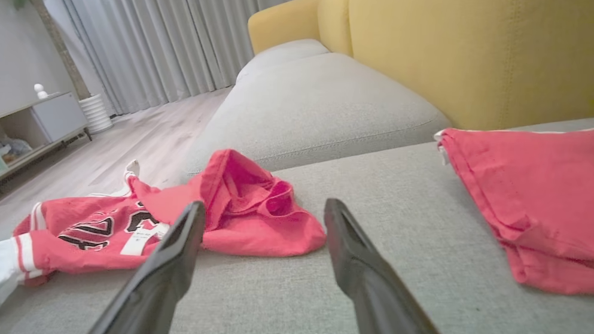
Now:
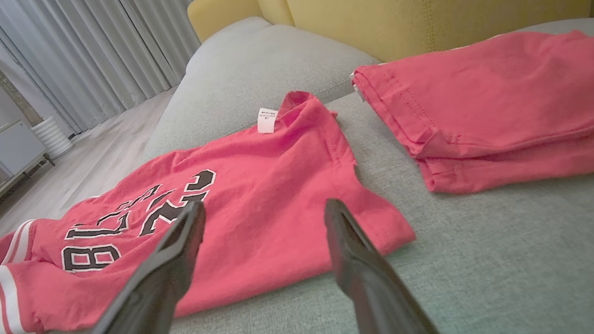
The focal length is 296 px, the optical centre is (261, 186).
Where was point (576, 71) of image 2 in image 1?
out of view
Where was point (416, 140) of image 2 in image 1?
[508, 224]
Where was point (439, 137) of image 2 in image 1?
[538, 230]
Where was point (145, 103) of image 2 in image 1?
[188, 100]
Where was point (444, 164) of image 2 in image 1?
[537, 257]
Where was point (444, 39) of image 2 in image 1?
[519, 109]
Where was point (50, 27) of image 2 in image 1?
[117, 11]
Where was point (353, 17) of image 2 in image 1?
[422, 64]
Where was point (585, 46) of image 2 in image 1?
out of view
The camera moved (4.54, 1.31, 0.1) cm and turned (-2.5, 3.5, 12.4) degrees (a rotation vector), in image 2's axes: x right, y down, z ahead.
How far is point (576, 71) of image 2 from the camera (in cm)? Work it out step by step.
In image 1: out of view, so can't triangulate
Depth ~ 16.3 cm
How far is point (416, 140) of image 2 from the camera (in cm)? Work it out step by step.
In image 1: (508, 224)
Lens distortion: small
Corrected for the turn = (508, 224) rotated by (2.5, -3.5, -12.4) degrees = (480, 160)
Disparity in x = 480 - 416 = 64 px
Pixels from centre = 480 - 261 = 219 px
Depth = (focal length * move right - pixels from centre * move ahead) / disparity = (296 * 4.54 - 219 * 0.1) / 64 = (1343.84 - 21.9) / 64 = 1321.94 / 64 = 20.7 cm
